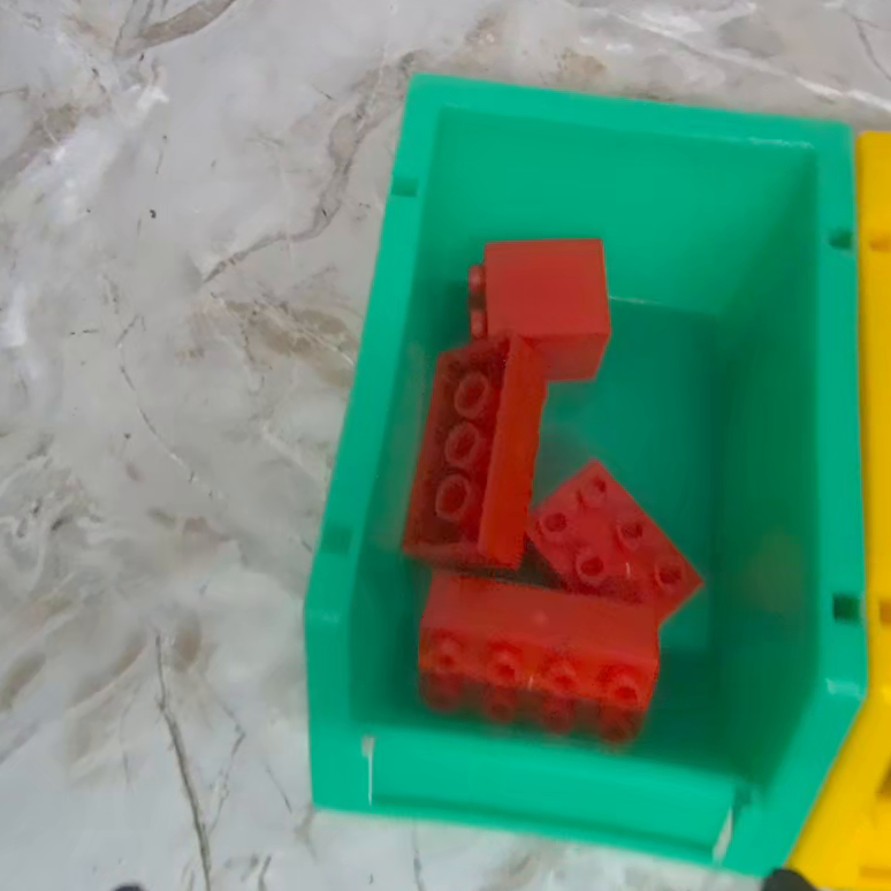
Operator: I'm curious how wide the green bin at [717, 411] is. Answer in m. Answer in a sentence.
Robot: The breadth of the green bin at [717, 411] is about 0.119 meters.
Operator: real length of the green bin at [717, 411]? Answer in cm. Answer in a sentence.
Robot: A ruler laid along the green bin at [717, 411] would read about 18.1 centimeters.
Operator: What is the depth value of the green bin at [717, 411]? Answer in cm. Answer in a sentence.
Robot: The depth of the green bin at [717, 411] is 26.5 centimeters.
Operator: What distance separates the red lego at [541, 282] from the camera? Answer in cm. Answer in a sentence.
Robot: Along the camera's viewing axis, the red lego at [541, 282] is 24.3 centimeters out.
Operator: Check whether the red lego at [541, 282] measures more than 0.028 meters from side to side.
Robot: yes
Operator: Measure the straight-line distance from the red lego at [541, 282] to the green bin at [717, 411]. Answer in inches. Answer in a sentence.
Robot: The estimated distance from the green bin at [717, 411] to the red lego at [541, 282] is 3.0 inches.
